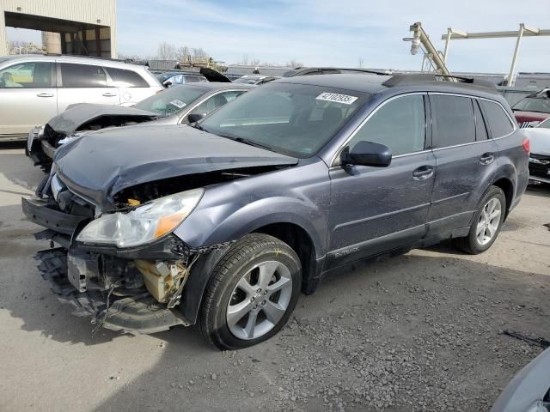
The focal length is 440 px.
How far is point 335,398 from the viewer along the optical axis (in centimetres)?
257

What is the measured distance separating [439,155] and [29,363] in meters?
3.44

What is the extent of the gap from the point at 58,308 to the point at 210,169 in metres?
1.64

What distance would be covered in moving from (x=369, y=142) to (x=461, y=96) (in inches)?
67.8

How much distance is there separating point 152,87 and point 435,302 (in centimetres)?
701

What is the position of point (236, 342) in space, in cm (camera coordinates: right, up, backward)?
(-25, -89, -287)

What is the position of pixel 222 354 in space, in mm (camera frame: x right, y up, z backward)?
(-345, -967, -2879)

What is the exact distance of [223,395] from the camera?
2.53m

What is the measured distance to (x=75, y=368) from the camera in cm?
265

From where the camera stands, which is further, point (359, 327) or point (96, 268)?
point (359, 327)

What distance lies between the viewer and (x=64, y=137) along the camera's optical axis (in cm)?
547

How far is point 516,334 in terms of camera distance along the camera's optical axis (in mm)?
3371

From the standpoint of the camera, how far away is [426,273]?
4.34 metres

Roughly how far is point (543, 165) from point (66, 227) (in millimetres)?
8247

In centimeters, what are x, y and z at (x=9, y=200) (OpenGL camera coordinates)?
(-332, 7, -551)

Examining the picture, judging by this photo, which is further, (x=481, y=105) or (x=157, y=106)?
(x=157, y=106)

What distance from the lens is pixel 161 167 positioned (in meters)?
2.60

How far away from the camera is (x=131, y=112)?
19.1 ft

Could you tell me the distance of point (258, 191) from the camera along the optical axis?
2740 millimetres

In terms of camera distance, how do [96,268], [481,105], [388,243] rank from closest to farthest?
[96,268] → [388,243] → [481,105]

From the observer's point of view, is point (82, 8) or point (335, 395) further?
point (82, 8)

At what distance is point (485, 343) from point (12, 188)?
19.7 ft

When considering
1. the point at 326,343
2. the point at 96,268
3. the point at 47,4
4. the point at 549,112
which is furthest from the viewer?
the point at 47,4
